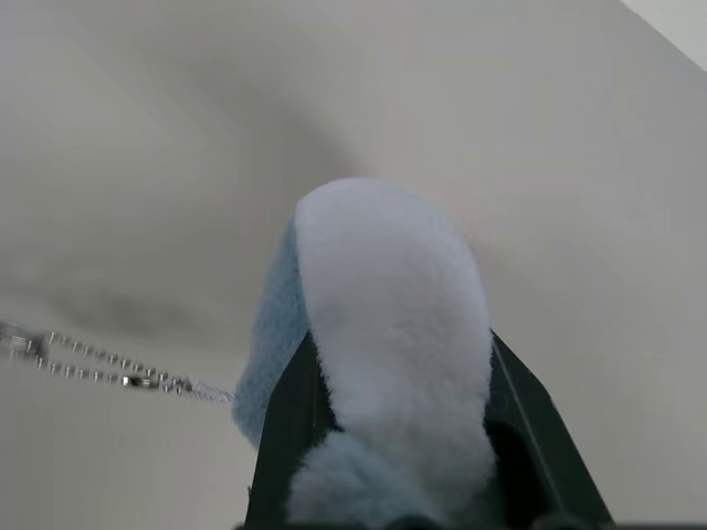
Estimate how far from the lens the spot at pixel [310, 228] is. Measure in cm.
7.9cm
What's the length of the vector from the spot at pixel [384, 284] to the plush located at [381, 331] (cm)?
0.8cm
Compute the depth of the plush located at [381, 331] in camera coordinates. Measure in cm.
6.5cm
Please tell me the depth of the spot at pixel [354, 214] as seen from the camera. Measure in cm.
7.8cm
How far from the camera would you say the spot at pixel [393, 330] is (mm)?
65mm
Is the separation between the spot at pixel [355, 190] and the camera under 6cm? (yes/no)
No
